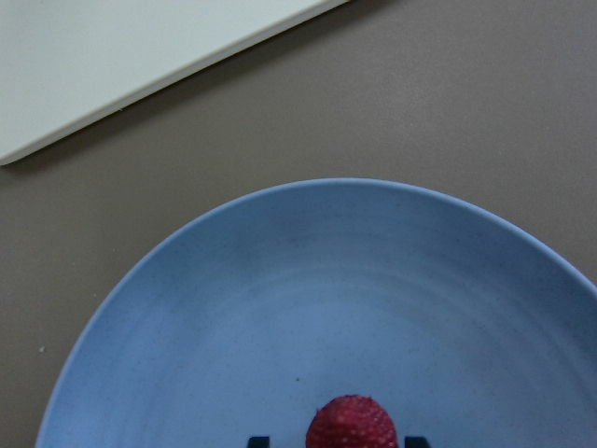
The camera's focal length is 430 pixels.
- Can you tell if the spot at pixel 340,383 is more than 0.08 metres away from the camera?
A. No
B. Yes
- B.
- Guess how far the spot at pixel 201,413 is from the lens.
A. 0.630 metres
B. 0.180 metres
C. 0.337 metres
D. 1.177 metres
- B.
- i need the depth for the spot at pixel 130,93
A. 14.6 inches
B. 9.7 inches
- B.
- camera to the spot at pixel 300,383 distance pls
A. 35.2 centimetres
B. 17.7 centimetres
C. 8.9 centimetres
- B.
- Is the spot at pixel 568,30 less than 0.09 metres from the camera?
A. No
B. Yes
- A.
